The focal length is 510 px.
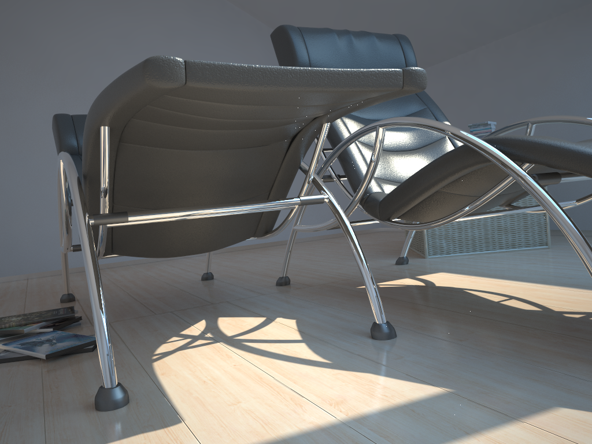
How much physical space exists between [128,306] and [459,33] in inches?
127

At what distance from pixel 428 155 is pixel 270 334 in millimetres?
1133

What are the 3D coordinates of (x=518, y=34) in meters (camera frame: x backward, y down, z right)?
(-3.77, -1.38, 1.64)

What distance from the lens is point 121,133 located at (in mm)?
1350

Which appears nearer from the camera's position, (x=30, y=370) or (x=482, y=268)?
(x=30, y=370)

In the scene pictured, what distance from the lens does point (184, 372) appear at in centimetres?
135

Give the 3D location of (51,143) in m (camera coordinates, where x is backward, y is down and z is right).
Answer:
(-4.05, -0.62, -1.93)

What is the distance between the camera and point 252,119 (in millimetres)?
1220

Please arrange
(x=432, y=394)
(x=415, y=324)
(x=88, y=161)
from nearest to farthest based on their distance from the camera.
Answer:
(x=432, y=394)
(x=88, y=161)
(x=415, y=324)

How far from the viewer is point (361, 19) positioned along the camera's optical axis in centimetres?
429

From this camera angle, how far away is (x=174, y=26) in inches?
177

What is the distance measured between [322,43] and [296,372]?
1677mm

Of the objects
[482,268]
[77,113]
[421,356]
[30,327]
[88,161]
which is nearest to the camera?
[421,356]

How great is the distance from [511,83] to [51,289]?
11.7 ft

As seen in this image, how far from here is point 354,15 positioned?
427 centimetres

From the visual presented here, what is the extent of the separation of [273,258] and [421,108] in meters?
1.77

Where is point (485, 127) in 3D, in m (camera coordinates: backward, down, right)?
(-3.19, -0.59, 1.18)

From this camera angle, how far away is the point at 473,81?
13.7 ft

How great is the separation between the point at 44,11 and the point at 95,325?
12.3ft

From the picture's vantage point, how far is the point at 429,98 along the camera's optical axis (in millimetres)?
2533

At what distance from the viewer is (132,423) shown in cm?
105

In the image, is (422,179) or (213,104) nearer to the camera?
(213,104)
